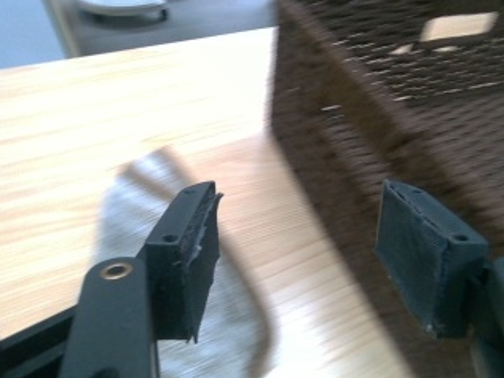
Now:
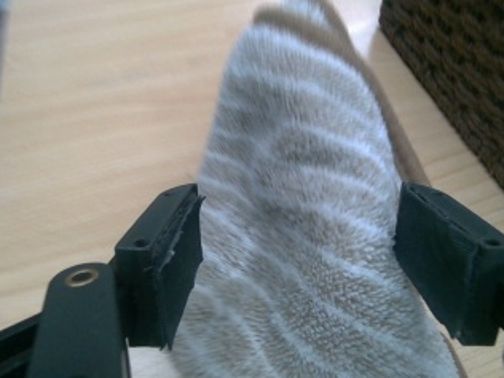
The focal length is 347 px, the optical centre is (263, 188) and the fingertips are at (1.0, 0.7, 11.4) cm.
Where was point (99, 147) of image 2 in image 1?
[18, 252]
